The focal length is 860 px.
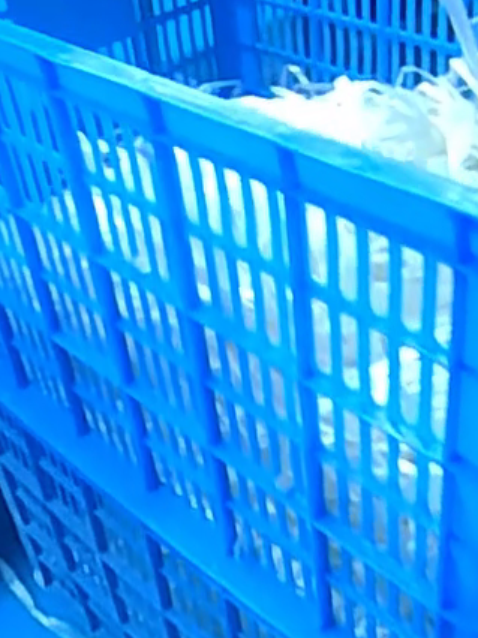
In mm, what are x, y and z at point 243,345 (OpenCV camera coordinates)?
(3, 14, 498)

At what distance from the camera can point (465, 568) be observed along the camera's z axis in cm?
47.0

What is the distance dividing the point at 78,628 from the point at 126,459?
0.421 metres

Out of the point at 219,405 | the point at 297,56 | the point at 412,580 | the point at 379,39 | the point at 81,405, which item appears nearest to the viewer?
the point at 412,580

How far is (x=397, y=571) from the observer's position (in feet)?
1.689

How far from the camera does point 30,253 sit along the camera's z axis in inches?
26.92

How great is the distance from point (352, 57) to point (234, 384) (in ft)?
1.634

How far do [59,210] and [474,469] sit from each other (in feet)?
1.179

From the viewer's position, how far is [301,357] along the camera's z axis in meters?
0.469

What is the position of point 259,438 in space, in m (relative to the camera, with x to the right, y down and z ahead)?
(0.015, 0.077, 0.574)

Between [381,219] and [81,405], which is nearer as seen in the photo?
[381,219]

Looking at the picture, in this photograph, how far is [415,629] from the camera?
21.75 inches

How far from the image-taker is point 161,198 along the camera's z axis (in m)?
0.489

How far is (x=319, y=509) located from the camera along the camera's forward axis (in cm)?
54.8

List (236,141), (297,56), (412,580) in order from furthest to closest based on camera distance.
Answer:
(297,56)
(412,580)
(236,141)

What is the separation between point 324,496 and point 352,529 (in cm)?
2.6

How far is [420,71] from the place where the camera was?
0.838 metres

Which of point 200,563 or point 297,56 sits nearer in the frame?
point 200,563

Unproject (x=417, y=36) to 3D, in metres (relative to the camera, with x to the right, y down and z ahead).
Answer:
(0.179, -0.284, 0.836)

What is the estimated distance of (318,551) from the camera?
595 millimetres

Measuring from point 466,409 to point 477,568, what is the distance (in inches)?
4.61

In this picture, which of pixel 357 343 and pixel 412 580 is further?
pixel 412 580

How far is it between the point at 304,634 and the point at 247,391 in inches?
8.11
